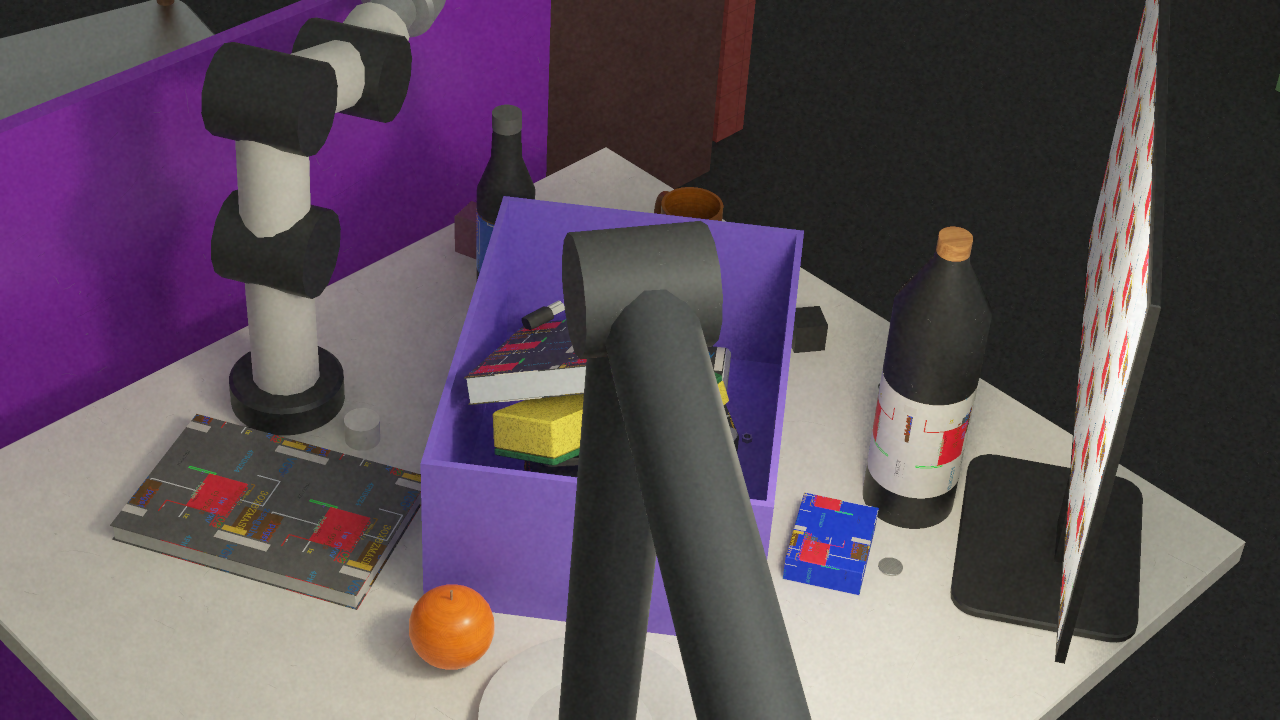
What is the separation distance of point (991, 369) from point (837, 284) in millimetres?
325

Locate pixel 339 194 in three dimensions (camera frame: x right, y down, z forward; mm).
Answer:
(-337, -186, 2310)

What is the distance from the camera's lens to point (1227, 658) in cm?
295.4

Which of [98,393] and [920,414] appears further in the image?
[98,393]

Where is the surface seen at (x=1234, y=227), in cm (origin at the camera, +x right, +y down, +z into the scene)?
(109.4, -24.4, 379.0)

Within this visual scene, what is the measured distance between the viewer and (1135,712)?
2.87 m

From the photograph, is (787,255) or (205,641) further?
(787,255)

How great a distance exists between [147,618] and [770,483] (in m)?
0.56

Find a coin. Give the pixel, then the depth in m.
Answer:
(890, 566), 1.911 m

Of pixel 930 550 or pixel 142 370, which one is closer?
pixel 930 550

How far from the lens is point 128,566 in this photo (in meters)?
1.86

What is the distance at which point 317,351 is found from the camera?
6.580 feet

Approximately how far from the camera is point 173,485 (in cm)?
192.1

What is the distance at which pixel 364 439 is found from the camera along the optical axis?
1.99 metres

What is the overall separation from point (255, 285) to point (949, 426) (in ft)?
2.15

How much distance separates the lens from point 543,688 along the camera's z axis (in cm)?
177.0

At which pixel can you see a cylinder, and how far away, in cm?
[362, 429], 198.5 cm

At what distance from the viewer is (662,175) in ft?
12.25

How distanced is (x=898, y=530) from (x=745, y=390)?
23.7cm
